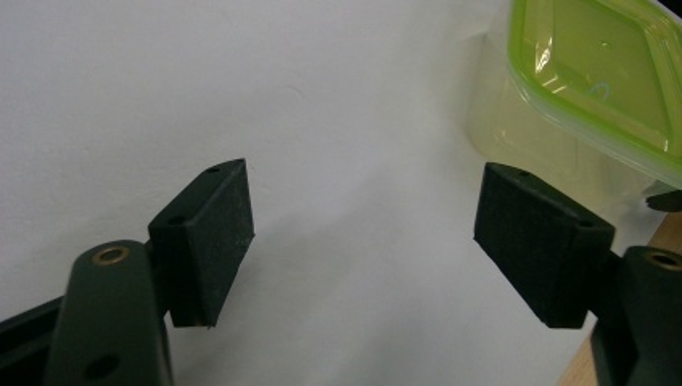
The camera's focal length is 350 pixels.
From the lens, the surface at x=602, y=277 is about 72 millimetres away.
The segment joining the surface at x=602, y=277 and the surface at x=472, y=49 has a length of 196 millimetres.
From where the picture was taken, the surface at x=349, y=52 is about 188 millimetres away.
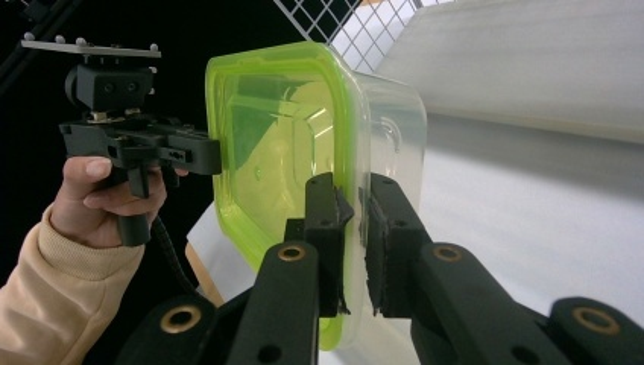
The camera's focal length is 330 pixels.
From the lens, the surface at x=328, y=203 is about 89 millimetres away.
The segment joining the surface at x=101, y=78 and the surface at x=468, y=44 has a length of 335 millimetres.
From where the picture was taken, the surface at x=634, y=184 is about 201 millimetres away.
